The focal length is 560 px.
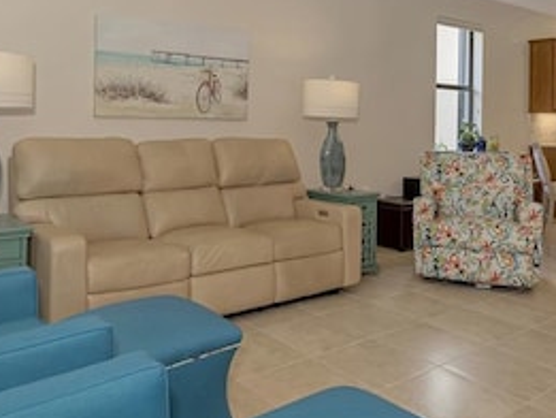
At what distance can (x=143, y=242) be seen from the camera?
3.25 m

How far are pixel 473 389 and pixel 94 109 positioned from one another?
2644 millimetres

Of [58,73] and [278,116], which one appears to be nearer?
[58,73]

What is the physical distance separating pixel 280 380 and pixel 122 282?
914 millimetres

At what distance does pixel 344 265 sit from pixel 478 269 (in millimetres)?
976

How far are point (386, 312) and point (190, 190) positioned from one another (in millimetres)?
1450

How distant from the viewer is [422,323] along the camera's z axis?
3.41 metres

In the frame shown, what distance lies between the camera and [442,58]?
5.97m

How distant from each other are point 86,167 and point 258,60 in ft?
5.41

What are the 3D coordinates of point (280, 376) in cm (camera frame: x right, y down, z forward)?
(1, 73, 270)

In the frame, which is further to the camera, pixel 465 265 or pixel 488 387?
pixel 465 265

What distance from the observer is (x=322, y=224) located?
12.5ft

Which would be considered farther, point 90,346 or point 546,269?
point 546,269

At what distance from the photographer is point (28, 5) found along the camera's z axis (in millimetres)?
3191

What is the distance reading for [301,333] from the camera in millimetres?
3223

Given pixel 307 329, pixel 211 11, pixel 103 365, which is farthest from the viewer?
pixel 211 11

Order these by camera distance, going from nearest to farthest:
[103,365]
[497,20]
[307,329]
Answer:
[103,365] → [307,329] → [497,20]

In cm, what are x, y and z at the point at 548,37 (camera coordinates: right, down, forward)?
(350, -223, 701)

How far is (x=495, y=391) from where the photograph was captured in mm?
2624

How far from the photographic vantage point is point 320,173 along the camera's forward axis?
473 cm

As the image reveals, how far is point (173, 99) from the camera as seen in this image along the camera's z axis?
12.6 ft

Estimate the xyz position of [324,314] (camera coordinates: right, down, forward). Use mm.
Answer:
(281, 605, 3533)

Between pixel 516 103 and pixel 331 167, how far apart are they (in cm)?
352
